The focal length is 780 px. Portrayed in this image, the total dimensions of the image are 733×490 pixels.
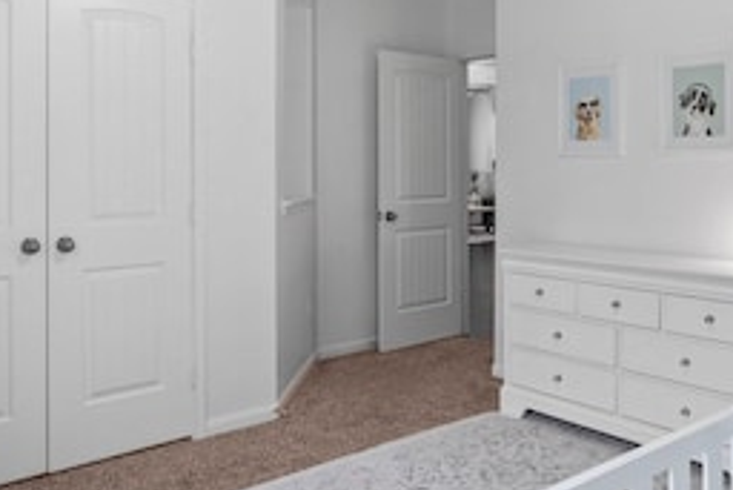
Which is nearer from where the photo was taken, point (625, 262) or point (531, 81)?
point (625, 262)

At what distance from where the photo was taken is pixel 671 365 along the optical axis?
2.99m

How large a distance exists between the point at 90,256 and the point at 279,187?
0.95 meters

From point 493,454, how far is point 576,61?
1.87m

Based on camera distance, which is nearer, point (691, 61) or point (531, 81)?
point (691, 61)

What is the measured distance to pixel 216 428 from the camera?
140 inches

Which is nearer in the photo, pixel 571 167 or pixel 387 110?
pixel 571 167

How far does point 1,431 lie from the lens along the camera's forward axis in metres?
3.04

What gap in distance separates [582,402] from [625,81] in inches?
57.4

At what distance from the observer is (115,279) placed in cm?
323

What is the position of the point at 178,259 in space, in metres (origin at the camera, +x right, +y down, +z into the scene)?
(-0.77, 0.04, 3.38)

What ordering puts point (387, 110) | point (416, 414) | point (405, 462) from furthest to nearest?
point (387, 110) → point (416, 414) → point (405, 462)

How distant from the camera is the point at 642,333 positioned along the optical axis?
3.07m

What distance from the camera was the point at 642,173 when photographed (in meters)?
3.51

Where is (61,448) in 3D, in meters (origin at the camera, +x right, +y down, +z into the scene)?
(-1.14, 0.74, 3.18)

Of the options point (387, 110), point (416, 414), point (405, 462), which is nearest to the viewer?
point (405, 462)

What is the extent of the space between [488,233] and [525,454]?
126 inches

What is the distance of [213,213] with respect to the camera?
3.46 meters

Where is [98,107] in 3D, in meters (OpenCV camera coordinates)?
(-1.04, -0.56, 3.10)

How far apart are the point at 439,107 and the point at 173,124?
7.14 feet

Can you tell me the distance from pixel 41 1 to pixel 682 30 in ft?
8.62

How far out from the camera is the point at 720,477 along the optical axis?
1331 millimetres

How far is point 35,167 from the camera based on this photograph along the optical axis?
2.98 meters
